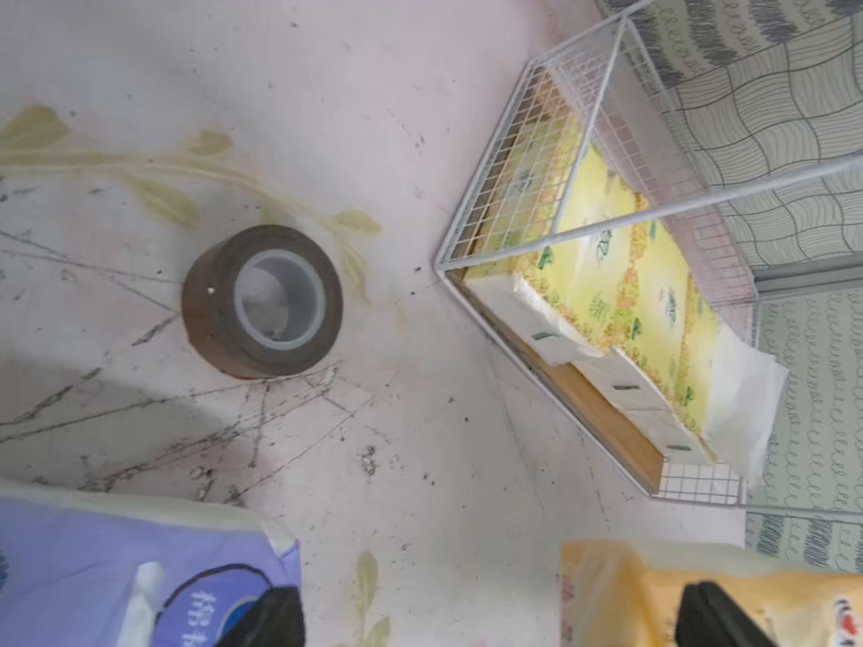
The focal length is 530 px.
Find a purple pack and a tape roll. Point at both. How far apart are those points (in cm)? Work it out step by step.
Purple pack: at (42, 604), depth ≈ 12.7 cm
Tape roll: at (262, 293), depth ≈ 20.8 cm
Offset across the image ≈ 7.5 cm
Depth offset = 20.8 - 12.7 = 8.1 cm
Straight-line distance = sqrt(offset across the image^2 + depth offset^2) = sqrt(7.5^2 + 8.1^2) = 11.0 cm
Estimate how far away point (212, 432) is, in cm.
21.1
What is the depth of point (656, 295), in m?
0.380
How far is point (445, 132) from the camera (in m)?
0.329
